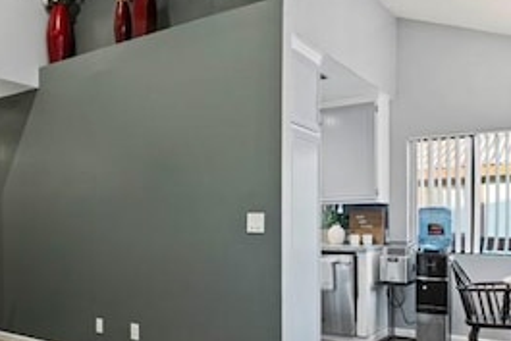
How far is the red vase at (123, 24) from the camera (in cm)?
464.6
